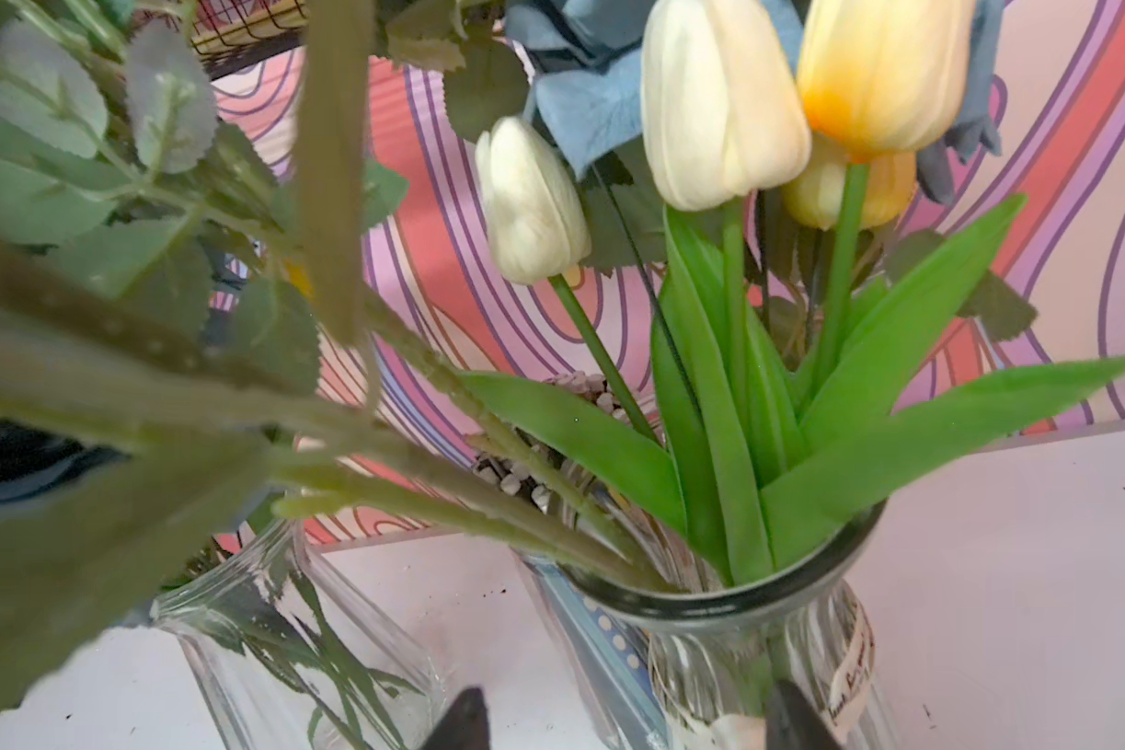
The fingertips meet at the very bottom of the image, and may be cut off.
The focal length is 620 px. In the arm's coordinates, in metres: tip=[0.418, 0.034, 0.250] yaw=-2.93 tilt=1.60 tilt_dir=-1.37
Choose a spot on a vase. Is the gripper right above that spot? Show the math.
Vase: at (743, 634)
Going straight down, the gripper lands: below the image
Gap right in the image ≈ 0.016 m
Gap up in the image ≈ 0.048 m
Image right, in the arm's axes = (cos(yaw), sin(yaw)) = (cos(-2.93), sin(-2.93)) = (-0.978, -0.210)
Image up, in the arm's axes = (-sin(yaw), cos(yaw)) = (0.210, -0.978)
Move = gap right · image right + gap up · image up = 0.016 · (-0.978, -0.210) + 0.048 · (0.210, -0.978) = (-0.006, -0.050) m
Goal = tip + move = (0.418, 0.034) + (-0.006, -0.050) = (0.412, -0.016) m
Distance to move = √((-0.006)² + (-0.050)²) = 0.050 m
Lined up (within 0.02 m)? 0.050 ≥ 0.02, so no
